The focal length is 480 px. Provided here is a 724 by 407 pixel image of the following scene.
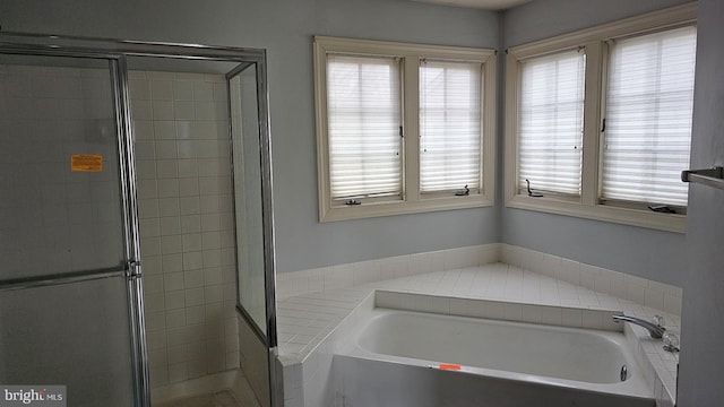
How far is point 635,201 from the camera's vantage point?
2.96m

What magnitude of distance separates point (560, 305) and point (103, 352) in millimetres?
2585

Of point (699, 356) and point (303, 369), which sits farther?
point (303, 369)

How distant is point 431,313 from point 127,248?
192 centimetres

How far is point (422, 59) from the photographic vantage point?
3.58 m

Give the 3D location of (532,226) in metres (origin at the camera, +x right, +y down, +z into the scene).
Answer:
(1.31, 0.18, 3.71)

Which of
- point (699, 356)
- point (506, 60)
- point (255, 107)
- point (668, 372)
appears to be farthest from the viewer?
point (506, 60)

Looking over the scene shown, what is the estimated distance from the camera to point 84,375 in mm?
2414

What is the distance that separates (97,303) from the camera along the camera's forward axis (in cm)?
240

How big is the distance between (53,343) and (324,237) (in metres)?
1.66

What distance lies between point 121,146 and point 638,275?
3.00 meters

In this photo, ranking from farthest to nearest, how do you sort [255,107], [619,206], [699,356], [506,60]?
1. [506,60]
2. [619,206]
3. [255,107]
4. [699,356]

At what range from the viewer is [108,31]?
8.66 ft

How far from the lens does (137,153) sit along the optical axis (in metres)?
2.83

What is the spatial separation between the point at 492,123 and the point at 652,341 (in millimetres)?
1993

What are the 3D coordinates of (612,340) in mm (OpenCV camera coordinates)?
(1420, 779, 2729)

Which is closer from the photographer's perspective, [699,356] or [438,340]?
[699,356]

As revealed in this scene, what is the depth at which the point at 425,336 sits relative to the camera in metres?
3.22

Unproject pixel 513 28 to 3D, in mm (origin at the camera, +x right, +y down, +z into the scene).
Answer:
(1168, -1351, 3723)

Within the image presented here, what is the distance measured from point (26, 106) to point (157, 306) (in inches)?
53.8

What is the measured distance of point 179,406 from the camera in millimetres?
2990

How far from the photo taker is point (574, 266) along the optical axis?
11.1 feet

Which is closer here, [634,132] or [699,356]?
[699,356]
